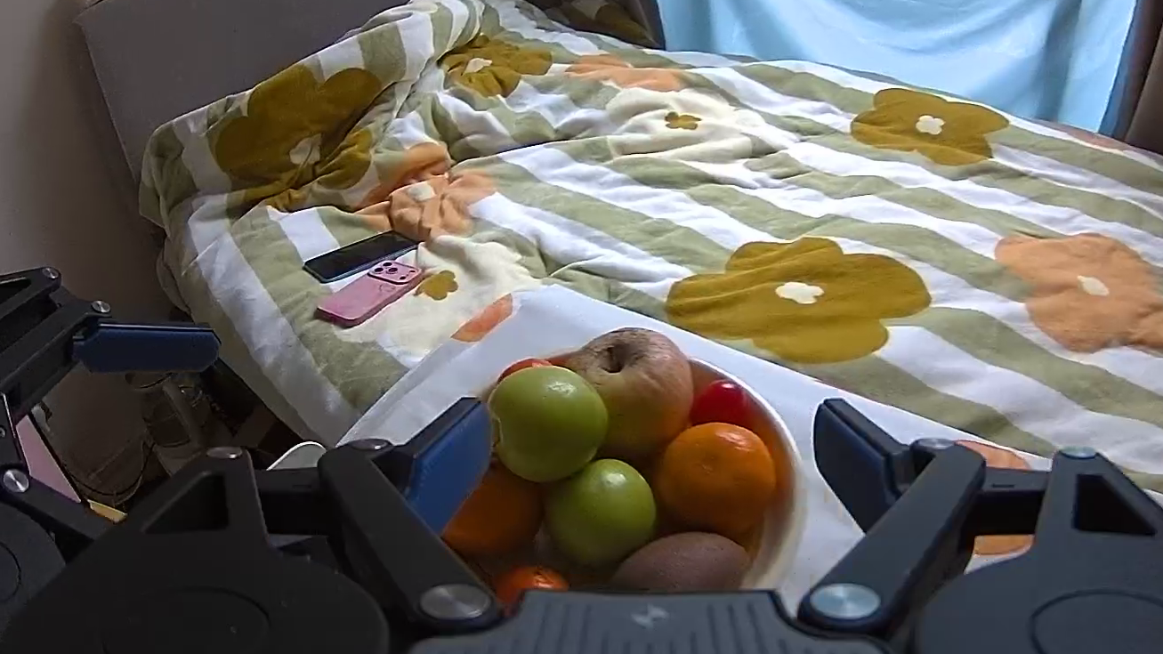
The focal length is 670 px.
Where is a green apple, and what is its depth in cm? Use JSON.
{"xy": [547, 414], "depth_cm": 28.6}
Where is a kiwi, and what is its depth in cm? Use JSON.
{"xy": [681, 562], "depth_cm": 26.7}
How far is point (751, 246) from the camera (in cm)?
86.9
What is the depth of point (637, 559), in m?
0.273
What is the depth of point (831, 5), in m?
1.481
